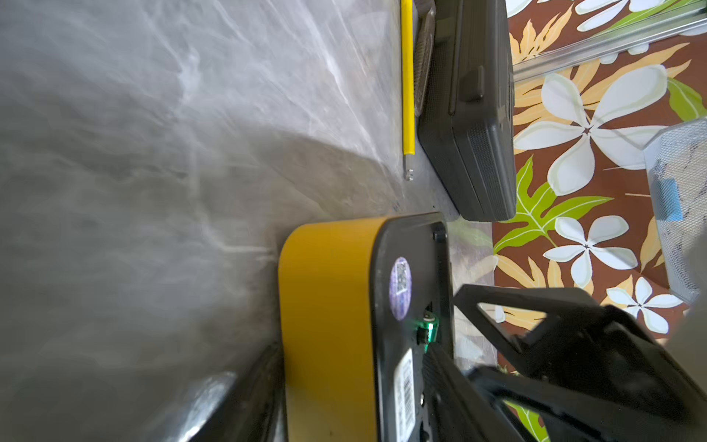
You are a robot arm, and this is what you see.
Query: If the camera swivels sideways, in which direction, left or right, does the black case located at 465,127 get centred before it is lost?
Result: right
Query: Counting pixel columns from the left edge, does the black case located at 465,127 come before the middle column?
Result: no
